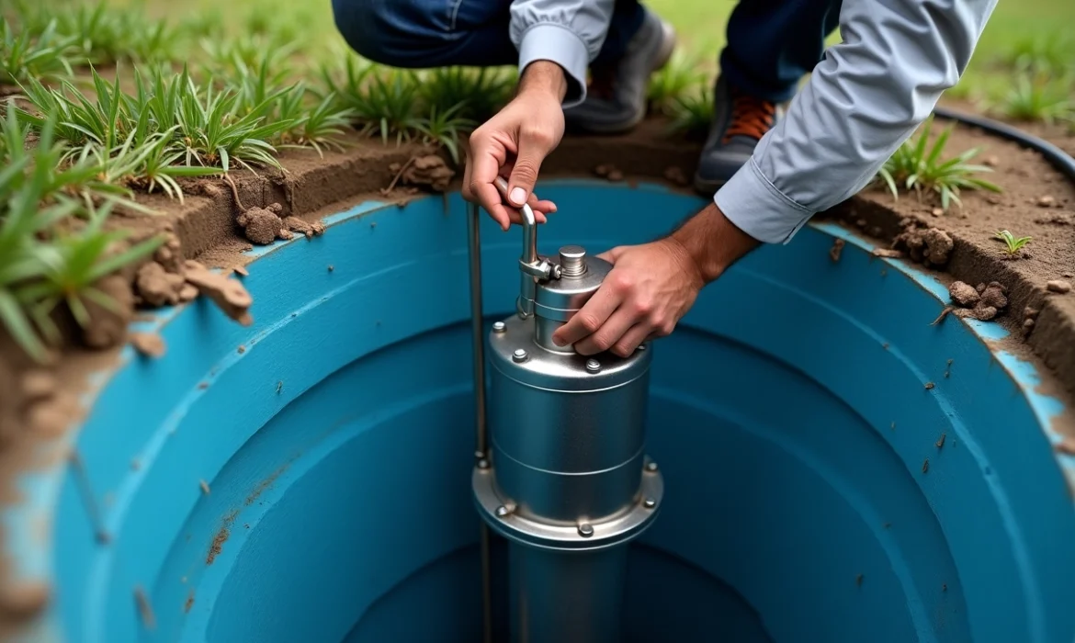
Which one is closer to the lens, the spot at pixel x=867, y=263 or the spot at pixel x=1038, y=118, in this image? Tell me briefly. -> The spot at pixel x=867, y=263, it seems.
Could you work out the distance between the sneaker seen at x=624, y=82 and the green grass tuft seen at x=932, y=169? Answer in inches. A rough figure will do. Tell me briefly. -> The distance is about 14 inches.
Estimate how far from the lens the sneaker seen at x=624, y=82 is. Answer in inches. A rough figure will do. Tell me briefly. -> The sneaker seen at x=624, y=82 sits about 51 inches away.
